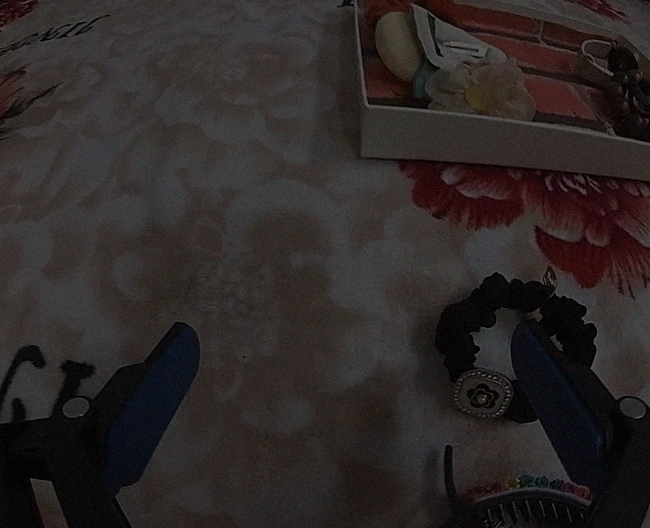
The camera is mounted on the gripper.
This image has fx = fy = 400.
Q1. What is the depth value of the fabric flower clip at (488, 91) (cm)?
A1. 21.6

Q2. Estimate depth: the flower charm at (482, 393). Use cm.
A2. 13.3

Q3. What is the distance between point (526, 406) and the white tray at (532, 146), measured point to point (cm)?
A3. 14.5

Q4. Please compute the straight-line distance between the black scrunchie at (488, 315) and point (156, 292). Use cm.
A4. 14.4

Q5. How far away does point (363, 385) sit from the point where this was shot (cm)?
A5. 14.9

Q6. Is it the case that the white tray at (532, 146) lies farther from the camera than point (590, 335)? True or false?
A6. true

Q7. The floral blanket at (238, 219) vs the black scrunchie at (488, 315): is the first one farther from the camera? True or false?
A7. true

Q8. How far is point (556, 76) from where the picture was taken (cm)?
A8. 28.4

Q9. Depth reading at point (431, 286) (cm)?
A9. 17.2

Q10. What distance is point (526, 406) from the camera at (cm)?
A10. 12.9

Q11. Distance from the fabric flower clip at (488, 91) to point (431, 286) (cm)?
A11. 13.6

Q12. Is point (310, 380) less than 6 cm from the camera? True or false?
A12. false

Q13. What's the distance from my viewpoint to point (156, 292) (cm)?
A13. 16.9

